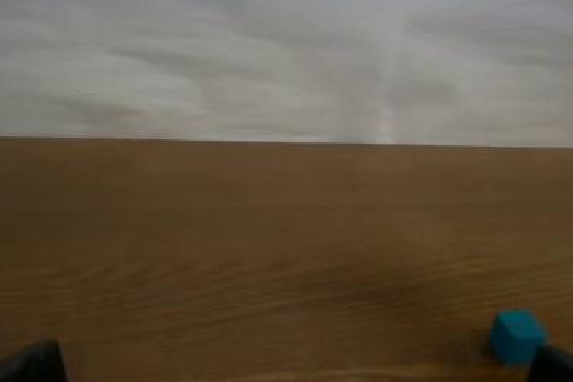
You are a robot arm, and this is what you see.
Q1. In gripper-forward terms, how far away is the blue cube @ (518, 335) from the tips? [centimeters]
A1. 19.2

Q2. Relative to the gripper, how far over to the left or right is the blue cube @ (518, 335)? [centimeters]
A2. right by 14.6

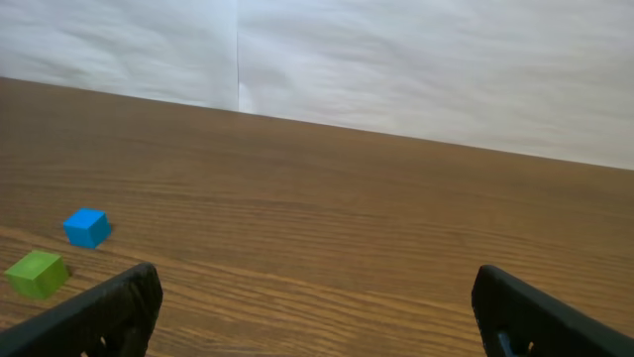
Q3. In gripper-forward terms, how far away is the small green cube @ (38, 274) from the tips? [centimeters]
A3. 11.5

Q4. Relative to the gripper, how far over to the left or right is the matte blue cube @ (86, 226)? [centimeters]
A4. left by 22.5

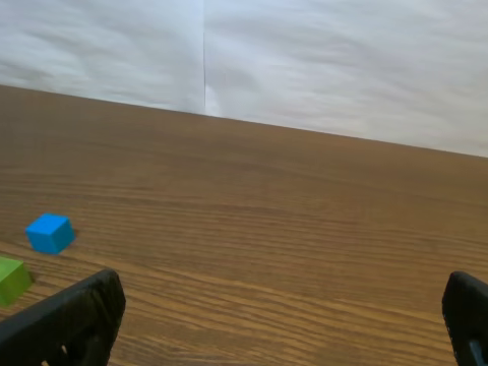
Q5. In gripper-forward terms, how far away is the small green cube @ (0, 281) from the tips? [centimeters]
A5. 11.5

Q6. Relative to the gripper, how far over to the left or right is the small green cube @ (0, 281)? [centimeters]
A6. left by 22.3

